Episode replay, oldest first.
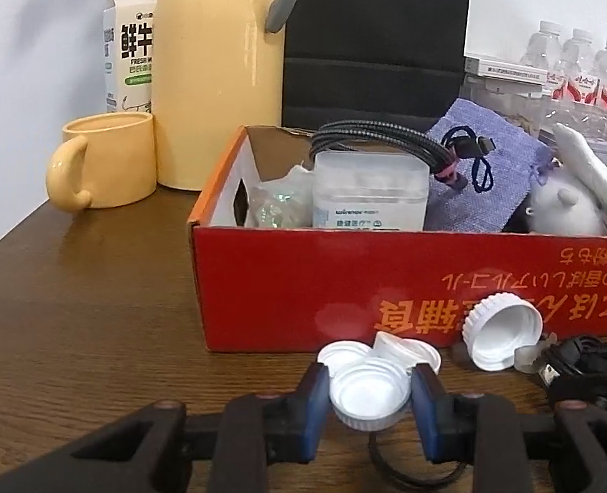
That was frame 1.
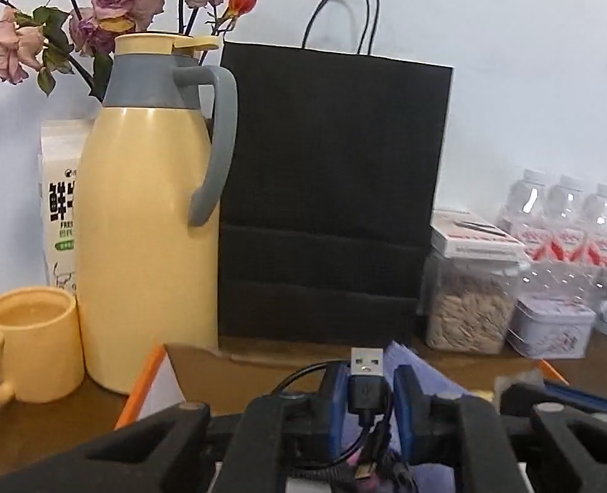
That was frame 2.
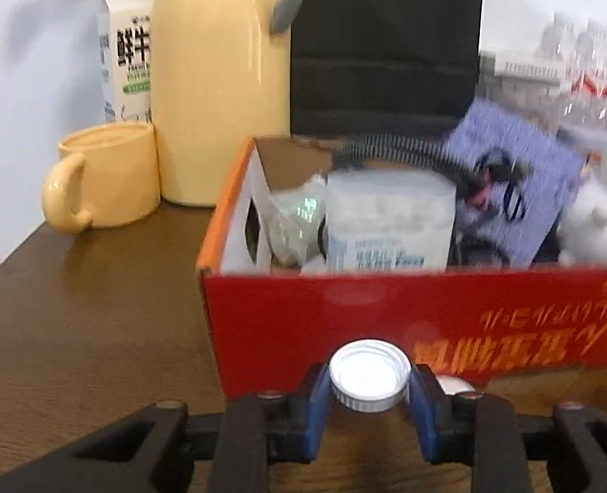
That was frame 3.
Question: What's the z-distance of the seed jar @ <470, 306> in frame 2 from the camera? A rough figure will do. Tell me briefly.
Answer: 20 inches or so.

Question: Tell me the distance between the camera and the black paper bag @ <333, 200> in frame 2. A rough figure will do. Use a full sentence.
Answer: The black paper bag @ <333, 200> in frame 2 sits about 20 inches away.

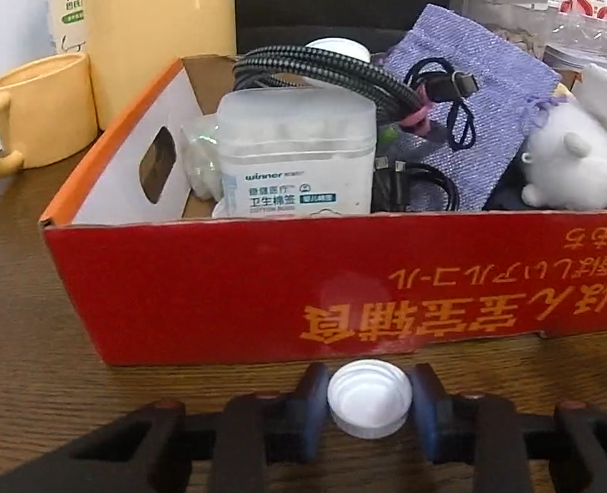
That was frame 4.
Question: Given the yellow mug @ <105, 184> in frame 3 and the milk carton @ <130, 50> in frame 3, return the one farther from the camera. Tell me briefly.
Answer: The farther one is the milk carton.

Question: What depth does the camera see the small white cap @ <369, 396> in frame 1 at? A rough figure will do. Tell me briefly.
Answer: Roughly 5 inches.

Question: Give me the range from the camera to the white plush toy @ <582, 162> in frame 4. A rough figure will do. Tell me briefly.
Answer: Roughly 8 inches from the viewpoint.

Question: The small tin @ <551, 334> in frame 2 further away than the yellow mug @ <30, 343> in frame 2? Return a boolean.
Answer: true

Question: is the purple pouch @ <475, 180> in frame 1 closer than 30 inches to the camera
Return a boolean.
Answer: true

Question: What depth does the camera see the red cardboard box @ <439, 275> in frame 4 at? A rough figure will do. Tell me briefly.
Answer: It's roughly 6 inches from the lens.

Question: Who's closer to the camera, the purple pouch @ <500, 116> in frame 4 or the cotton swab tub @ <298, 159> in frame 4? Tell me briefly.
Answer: That would be the cotton swab tub.

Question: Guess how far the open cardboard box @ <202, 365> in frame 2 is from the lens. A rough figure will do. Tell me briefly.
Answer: Around 14 inches.

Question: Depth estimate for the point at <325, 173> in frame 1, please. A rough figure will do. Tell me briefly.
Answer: Approximately 10 inches.

